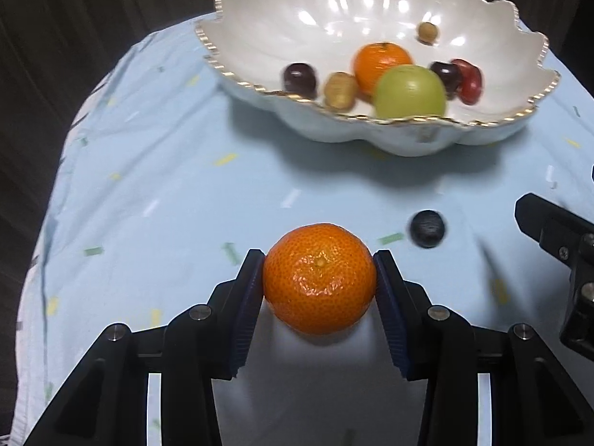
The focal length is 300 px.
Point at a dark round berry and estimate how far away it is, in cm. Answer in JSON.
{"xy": [427, 228], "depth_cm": 15.1}
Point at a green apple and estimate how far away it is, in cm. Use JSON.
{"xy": [410, 91], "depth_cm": 15.9}
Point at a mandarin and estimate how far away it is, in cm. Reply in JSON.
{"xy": [319, 280], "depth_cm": 9.7}
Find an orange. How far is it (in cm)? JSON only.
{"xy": [380, 60], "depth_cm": 19.2}
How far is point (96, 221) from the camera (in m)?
0.166
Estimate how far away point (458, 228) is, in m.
0.161
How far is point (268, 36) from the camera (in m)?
0.252
